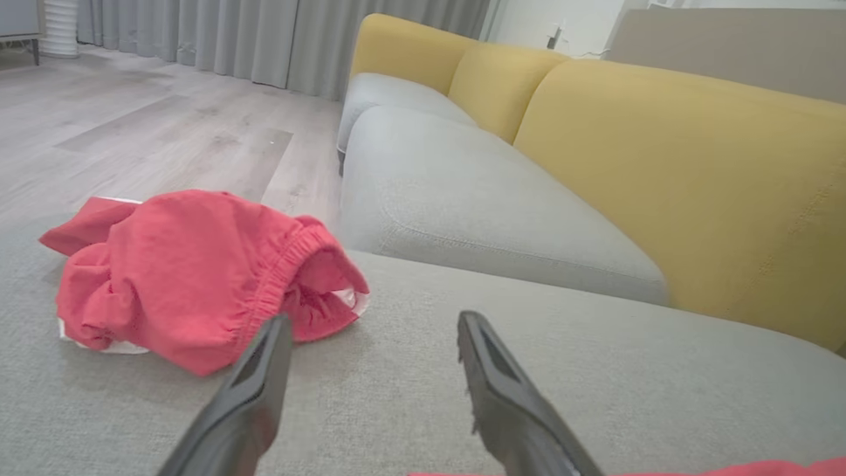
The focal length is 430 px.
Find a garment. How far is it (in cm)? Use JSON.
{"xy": [191, 263], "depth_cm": 25.1}
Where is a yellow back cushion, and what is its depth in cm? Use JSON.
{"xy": [761, 184], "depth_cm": 66.9}
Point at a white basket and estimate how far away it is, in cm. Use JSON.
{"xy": [59, 42], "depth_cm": 254.2}
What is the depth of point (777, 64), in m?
0.974
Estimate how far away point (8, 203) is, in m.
1.069
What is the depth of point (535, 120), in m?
1.487
